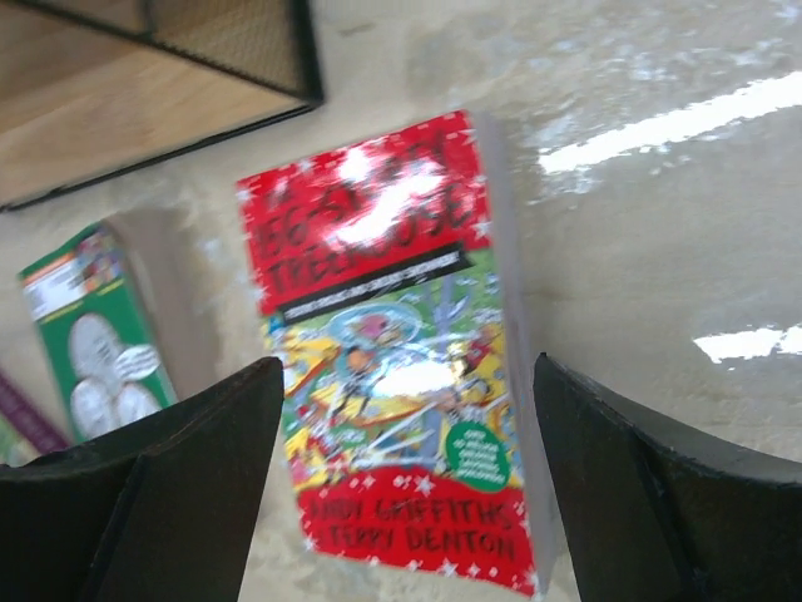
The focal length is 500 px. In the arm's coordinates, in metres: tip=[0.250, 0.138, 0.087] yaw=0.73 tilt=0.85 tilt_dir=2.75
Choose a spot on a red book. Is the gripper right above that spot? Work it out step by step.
Red book: pixel (382, 245)
Going straight down, the gripper lands at: (465, 337)
Gap right in the picture ≈ -0.037 m
Gap up in the picture ≈ 0.036 m
Picture right, in the arm's axes = (cos(yaw), sin(yaw)) = (cos(0.73), sin(0.73)) = (0.745, 0.667)
Picture up, in the arm's axes = (-sin(yaw), cos(yaw)) = (-0.667, 0.745)
Move = gap right × picture right + gap up × picture up = -0.037 × (0.745, 0.667) + 0.036 × (-0.667, 0.745) = (-0.052, 0.002) m
Target = tip + move = (0.250, 0.138) + (-0.052, 0.002) = (0.198, 0.140) m
Length of the move = √((-0.052)² + 0.002²) = 0.052 m
Lined up (within 0.02 m)? 0.052 ≥ 0.02, so no
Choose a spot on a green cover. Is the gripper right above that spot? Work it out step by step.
Green cover: pixel (82, 295)
Going straight down, the gripper lands at: (465, 337)
Gap right in the picture ≈ -0.245 m
Gap up in the picture ≈ 0.006 m
Picture right, in the arm's axes = (cos(yaw), sin(yaw)) = (cos(0.73), sin(0.73)) = (0.745, 0.667)
Picture up, in the arm's axes = (-sin(yaw), cos(yaw)) = (-0.667, 0.745)
Move = gap right × picture right + gap up × picture up = -0.245 × (0.745, 0.667) + 0.006 × (-0.667, 0.745) = (-0.187, -0.159) m
Target = tip + move = (0.250, 0.138) + (-0.187, -0.159) = (0.063, -0.021) m
Length of the move = √((-0.187)² + (-0.159)²) = 0.245 m
Lined up (within 0.02 m)? 0.245 ≥ 0.02, so no
